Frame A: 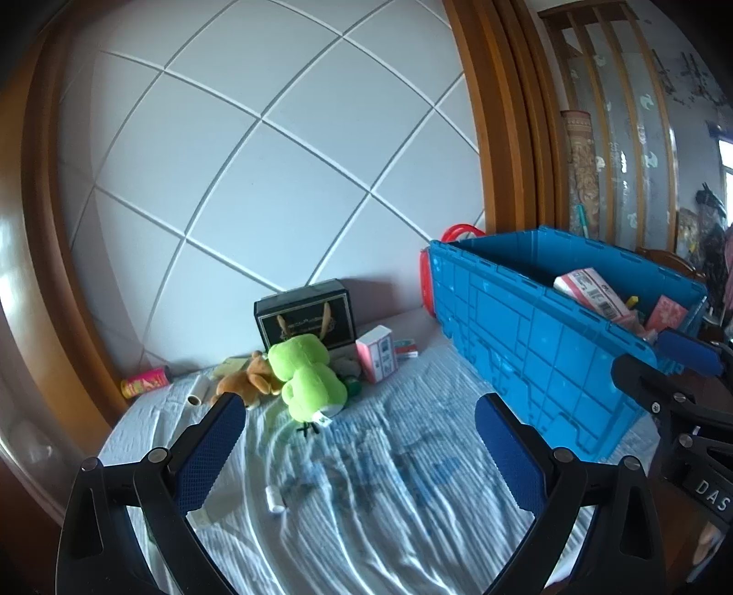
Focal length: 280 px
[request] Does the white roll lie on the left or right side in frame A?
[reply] left
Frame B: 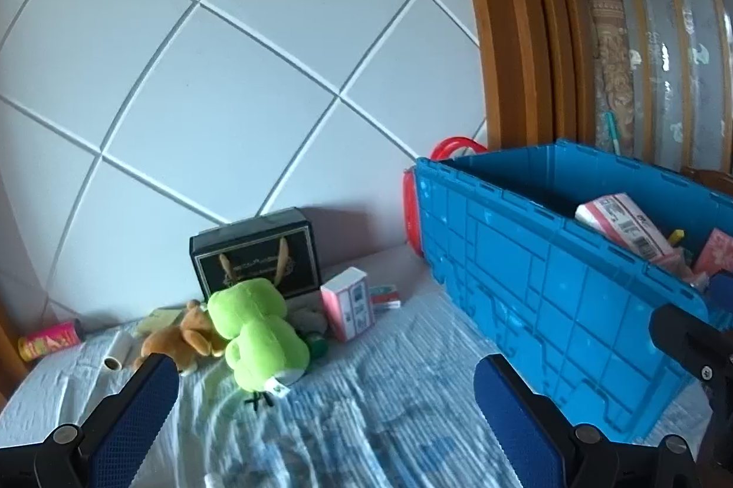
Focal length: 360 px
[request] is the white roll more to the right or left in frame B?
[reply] left
